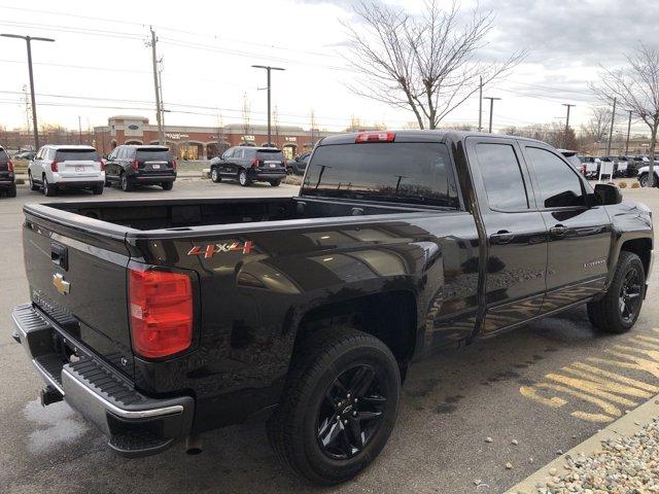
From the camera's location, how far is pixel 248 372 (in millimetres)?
2457

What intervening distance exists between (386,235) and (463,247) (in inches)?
27.3

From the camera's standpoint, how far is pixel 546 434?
11.2 ft

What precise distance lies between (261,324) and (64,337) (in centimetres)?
122

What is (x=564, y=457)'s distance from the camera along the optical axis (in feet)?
9.87

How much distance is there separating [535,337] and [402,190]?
7.73 ft

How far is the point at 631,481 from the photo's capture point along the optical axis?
109 inches

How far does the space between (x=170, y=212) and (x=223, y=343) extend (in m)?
2.07

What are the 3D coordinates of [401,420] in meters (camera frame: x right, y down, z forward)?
(0.47, 1.14, 3.62)

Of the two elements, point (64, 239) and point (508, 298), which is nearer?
point (64, 239)

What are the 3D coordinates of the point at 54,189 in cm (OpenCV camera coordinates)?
(-953, -198, 1908)

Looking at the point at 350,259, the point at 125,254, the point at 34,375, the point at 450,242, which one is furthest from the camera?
the point at 34,375

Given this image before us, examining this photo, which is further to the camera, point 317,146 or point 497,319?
point 317,146

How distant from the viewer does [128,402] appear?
2.25 m

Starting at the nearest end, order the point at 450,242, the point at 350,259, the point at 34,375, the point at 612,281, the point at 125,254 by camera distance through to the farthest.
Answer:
the point at 125,254 → the point at 350,259 → the point at 450,242 → the point at 34,375 → the point at 612,281

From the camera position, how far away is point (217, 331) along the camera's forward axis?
2322 mm

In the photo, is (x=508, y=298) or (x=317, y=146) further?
(x=317, y=146)

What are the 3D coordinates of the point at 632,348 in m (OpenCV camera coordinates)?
(2.72, 0.91, 4.94)

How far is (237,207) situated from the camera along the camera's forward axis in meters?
4.54

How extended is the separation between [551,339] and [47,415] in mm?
4269

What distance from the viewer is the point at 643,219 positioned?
5266 mm

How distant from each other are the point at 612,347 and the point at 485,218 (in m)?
2.32

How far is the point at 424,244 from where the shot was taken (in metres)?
3.16
